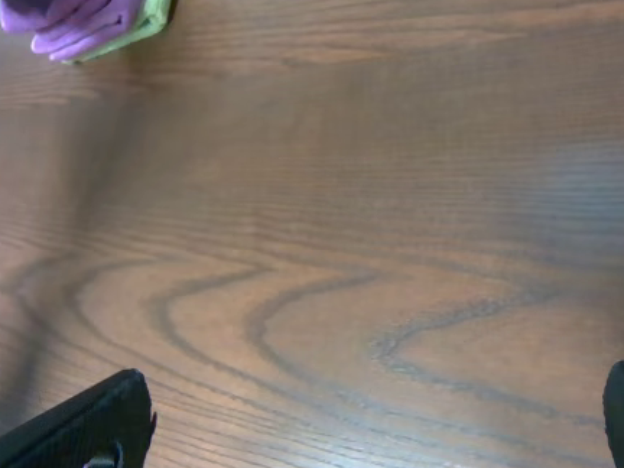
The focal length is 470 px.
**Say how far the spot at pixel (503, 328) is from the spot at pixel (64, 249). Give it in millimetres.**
404 mm

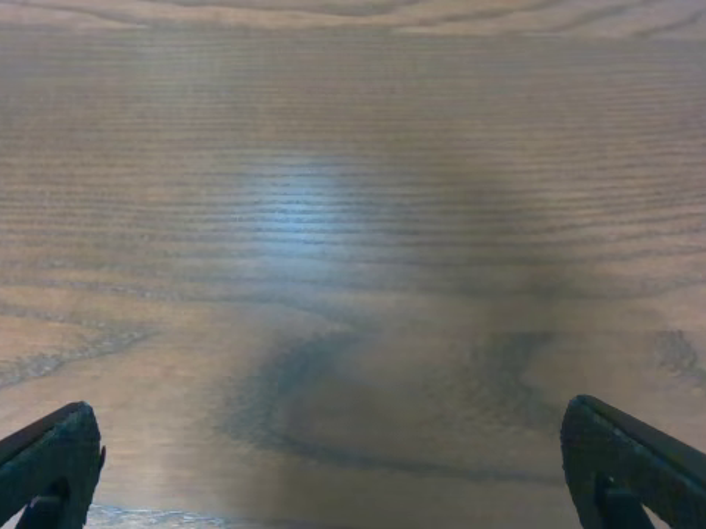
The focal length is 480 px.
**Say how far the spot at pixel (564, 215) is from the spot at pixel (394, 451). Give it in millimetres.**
132 mm

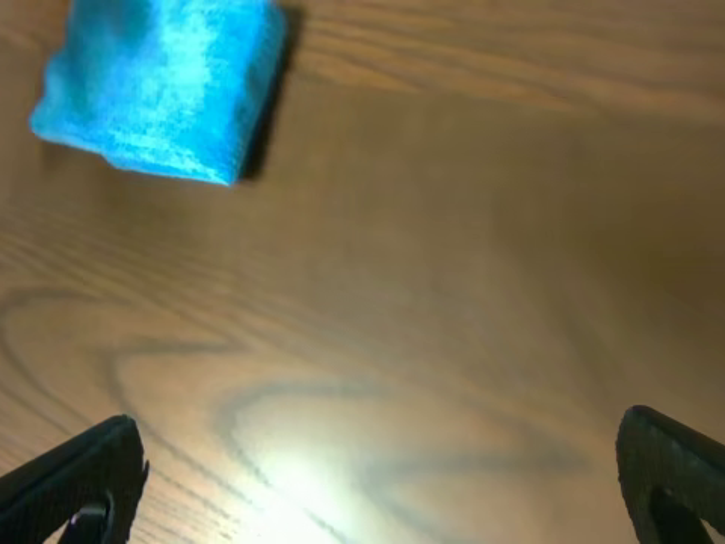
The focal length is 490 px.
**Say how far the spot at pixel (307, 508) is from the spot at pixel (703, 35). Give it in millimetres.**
333 mm

